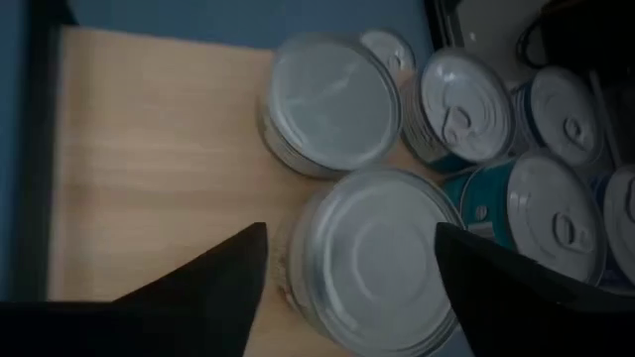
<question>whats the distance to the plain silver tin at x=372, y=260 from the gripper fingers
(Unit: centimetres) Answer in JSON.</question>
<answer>{"answer_cm": 3.4}</answer>
